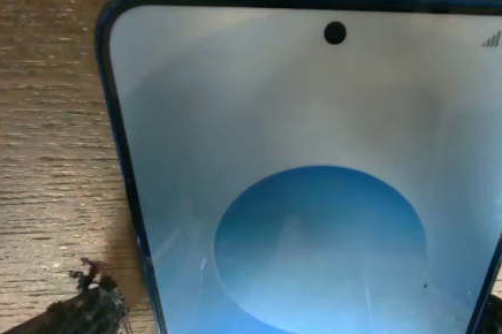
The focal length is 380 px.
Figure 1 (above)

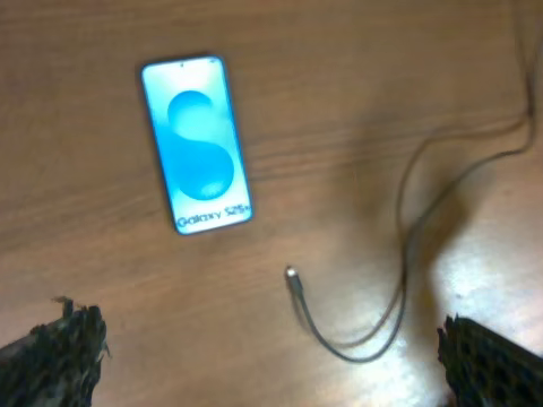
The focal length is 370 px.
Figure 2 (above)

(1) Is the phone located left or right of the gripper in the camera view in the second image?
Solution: Left.
